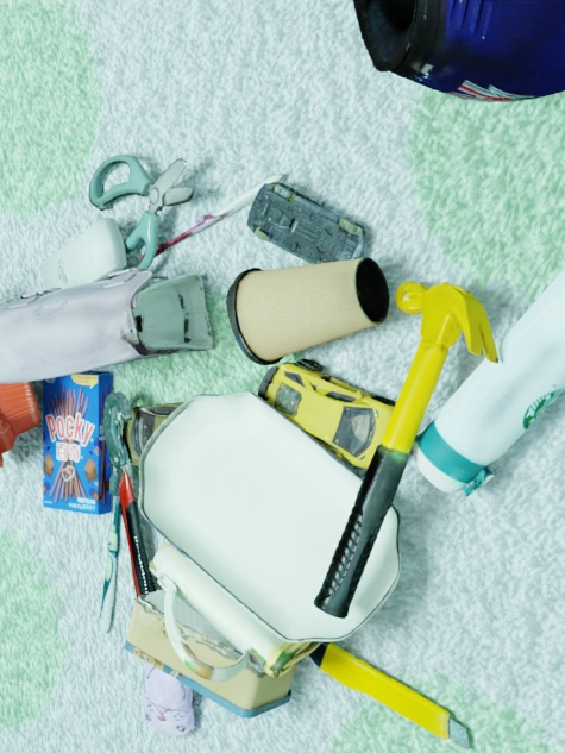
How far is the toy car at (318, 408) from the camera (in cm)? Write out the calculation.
Edge pixels: (263, 378), (380, 437)
True span across the line of sight: about 12.2 cm
Span in the image = sqrt((380 - 263)^2 + (437 - 378)^2) = 131 px
Focal length: about 1090 px
Distance from the camera = focal length * true span / span in the image = 1090 * 12.2 / 131 = 101.5 cm
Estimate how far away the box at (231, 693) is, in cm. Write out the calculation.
Edge pixels: (132, 612), (288, 701)
True span across the line of sight: about 17.9 cm
Span in the image = sqrt((288 - 132)^2 + (701 - 612)^2) = 180 px
Distance from the camera = focal length * true span / span in the image = 1090 * 17.9 / 180 = 108.4 cm
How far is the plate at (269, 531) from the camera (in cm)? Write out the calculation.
Edge pixels: (164, 426), (378, 606)
True span across the line of sight: about 26.0 cm
Span in the image = sqrt((378 - 164)^2 + (606 - 426)^2) = 280 px
Distance from the camera = focal length * true span / span in the image = 1090 * 26.0 / 280 = 101.2 cm
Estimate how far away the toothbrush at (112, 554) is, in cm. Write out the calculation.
Edge pixels: (117, 494), (106, 632)
True span across the line of sight: about 15.4 cm
Span in the image = sqrt((117 - 106)^2 + (632 - 494)^2) = 138 px
Distance from the camera = focal length * true span / span in the image = 1090 * 15.4 / 138 = 121.6 cm
